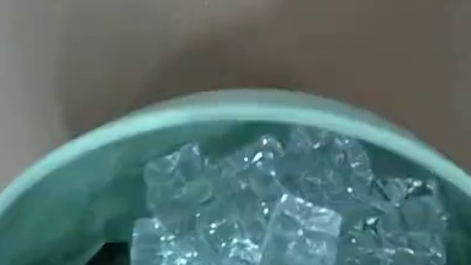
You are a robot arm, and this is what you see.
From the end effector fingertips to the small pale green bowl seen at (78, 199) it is 0.065 m.
